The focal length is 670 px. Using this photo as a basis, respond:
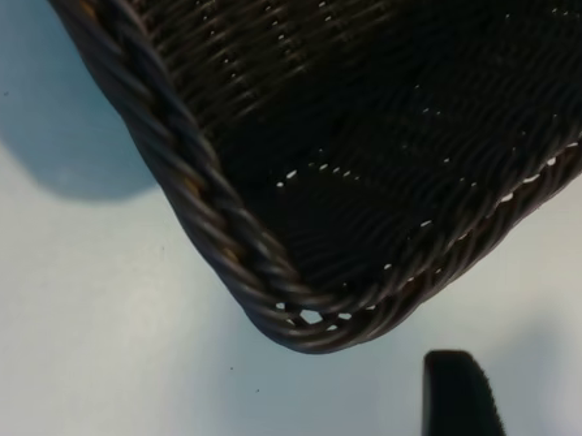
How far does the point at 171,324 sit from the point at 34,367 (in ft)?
0.118

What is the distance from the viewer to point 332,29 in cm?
16.7

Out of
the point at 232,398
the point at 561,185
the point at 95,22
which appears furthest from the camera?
the point at 232,398

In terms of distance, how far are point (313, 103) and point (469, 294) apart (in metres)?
0.120

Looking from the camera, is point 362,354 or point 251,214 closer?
point 251,214

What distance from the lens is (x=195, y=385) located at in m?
0.201

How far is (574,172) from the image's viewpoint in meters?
0.144

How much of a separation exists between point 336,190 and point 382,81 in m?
0.038

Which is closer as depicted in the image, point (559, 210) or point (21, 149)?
point (21, 149)

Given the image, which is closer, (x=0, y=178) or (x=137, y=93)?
(x=137, y=93)

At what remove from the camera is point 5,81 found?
14.9 cm

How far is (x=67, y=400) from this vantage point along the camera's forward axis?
182mm

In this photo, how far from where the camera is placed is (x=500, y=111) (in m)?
0.157

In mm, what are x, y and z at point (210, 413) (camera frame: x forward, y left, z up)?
(207, 24, -58)

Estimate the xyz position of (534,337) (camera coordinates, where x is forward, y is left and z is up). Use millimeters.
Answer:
(281, -100, -49)

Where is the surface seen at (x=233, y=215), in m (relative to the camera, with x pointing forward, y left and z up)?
(0.114, 0.010, 0.000)

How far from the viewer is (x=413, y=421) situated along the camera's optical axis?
255 mm

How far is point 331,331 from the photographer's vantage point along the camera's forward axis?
0.125 m

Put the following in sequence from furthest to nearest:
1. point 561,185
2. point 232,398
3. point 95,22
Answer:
point 232,398 → point 561,185 → point 95,22

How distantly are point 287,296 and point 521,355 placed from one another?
19.1 centimetres

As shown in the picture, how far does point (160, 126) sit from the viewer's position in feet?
0.347

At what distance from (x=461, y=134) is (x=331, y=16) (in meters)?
0.044

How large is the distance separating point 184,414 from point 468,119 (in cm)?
11.7
